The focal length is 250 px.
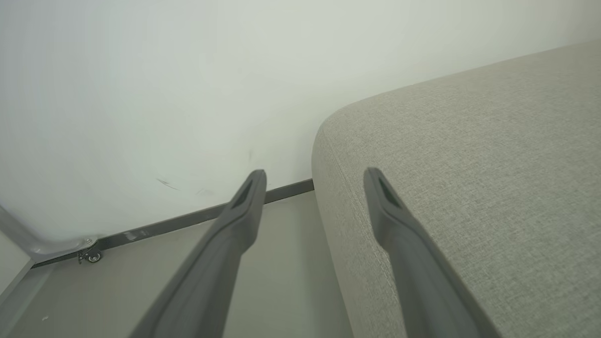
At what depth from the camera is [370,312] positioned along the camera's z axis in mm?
212

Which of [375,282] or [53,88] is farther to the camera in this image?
[53,88]

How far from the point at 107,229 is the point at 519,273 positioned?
1.020 metres

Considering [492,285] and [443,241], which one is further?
[443,241]

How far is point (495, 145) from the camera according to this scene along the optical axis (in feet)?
0.776

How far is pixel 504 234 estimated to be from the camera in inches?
6.73

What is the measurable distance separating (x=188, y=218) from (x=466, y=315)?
88.4 centimetres

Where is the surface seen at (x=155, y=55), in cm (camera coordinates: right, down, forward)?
(-33.0, -26.0, 55.6)

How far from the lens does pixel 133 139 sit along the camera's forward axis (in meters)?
0.656

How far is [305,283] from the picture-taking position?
1.885ft

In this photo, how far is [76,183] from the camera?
2.279 feet

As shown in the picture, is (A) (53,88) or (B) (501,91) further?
(A) (53,88)

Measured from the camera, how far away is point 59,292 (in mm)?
715

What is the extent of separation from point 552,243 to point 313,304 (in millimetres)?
468

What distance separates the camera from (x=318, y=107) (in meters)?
0.688

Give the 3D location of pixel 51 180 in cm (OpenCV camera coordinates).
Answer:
(-71.0, 3.3, 67.7)

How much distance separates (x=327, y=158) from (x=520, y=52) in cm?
72.1

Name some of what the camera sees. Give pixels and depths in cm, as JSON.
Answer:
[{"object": "pale wall", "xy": [157, 79], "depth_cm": 58.5}, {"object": "seat", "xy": [481, 164], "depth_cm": 22.3}, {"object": "small caster wheel", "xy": [93, 256], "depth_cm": 78.3}]
